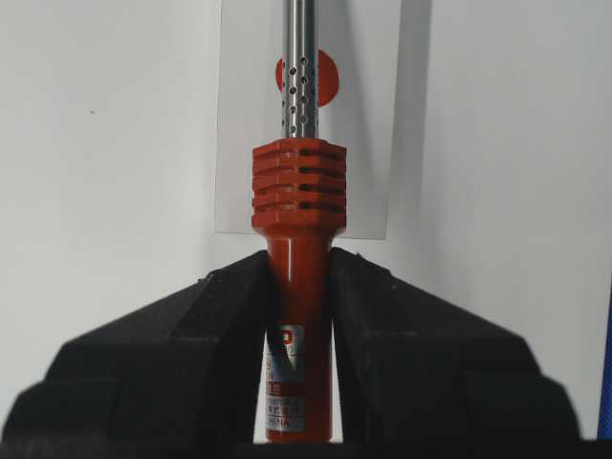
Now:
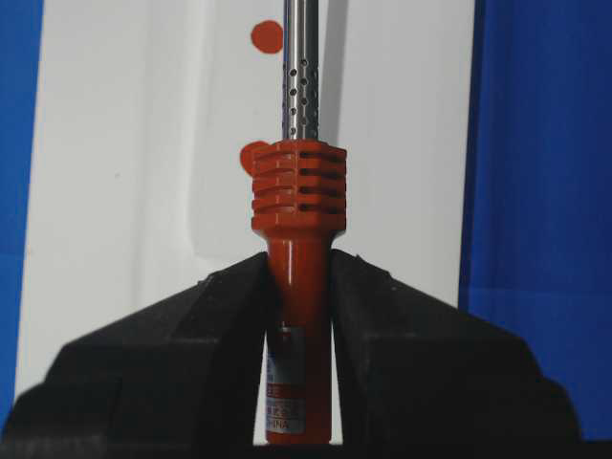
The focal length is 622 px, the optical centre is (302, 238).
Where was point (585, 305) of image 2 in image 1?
out of view
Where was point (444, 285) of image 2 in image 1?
[580, 247]
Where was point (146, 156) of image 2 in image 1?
[128, 73]
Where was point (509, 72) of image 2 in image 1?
out of view
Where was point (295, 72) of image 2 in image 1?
moved
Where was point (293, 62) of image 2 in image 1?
moved
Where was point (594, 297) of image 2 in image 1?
out of view
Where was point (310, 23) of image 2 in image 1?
moved
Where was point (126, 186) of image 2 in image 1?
[102, 121]
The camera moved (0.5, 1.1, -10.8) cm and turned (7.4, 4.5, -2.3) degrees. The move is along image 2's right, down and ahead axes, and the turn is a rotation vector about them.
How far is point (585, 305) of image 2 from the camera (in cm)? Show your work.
Same point in image 1: out of view, so can't triangulate
Depth by eye ≈ 35.1 cm
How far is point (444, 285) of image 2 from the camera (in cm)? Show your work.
Same point in image 1: (580, 247)
Lens distortion: small
Corrected for the turn = (580, 247) rotated by (-7.4, -4.5, 2.3) degrees = (524, 336)
Disparity in x = 524 - 444 = 80 px
Pixels from centre = 524 - 302 = 222 px
Depth = (focal length · move right - pixels from centre · move ahead) / disparity = (622 · 0.5 - 222 · (-10.8)) / 80 = (311 - (-2397.6)) / 80 = 2708.6 / 80 = 33.9 cm
